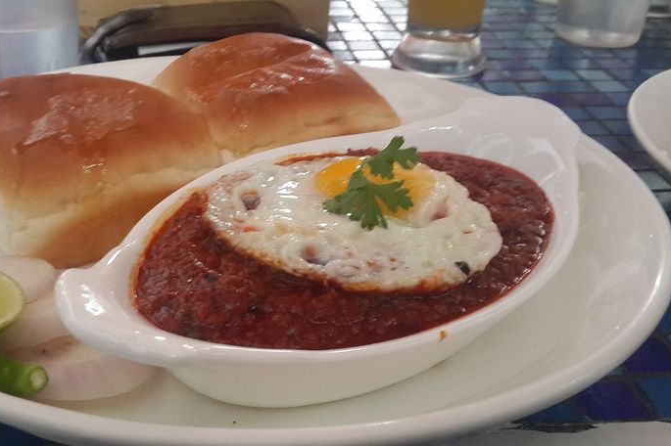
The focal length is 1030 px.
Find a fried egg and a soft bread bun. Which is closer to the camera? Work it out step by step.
Fried egg: pixel (341, 242), depth ≈ 34.0 cm
Soft bread bun: pixel (62, 158), depth ≈ 39.6 cm
Depths: 34.0 < 39.6
Answer: fried egg
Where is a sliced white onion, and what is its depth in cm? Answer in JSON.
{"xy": [81, 371], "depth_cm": 31.0}
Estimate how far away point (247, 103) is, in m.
0.446
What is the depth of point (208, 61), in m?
0.471
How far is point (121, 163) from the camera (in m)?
0.406
